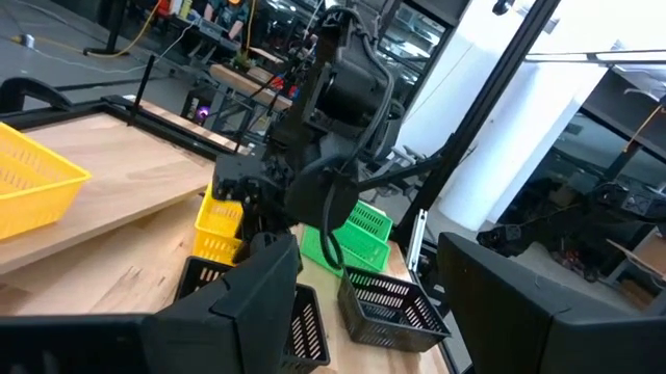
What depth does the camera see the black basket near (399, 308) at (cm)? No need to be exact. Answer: 57 centimetres
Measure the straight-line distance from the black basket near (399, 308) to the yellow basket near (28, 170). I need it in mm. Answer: 520 millimetres
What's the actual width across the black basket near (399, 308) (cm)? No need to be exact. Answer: 17 centimetres
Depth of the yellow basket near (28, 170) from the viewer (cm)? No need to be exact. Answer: 33 centimetres
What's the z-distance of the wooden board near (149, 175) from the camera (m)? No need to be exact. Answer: 0.49 metres
